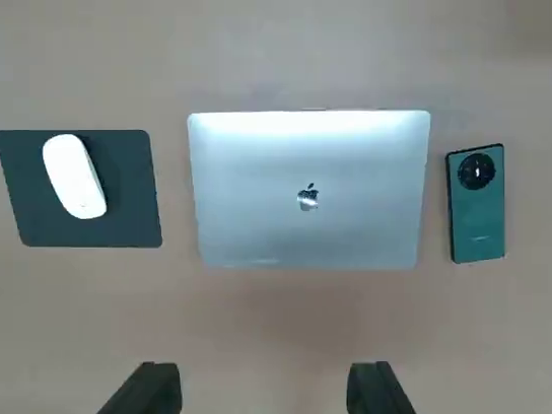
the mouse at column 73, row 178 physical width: 6.1 cm.
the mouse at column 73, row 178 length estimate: 11.3 cm.
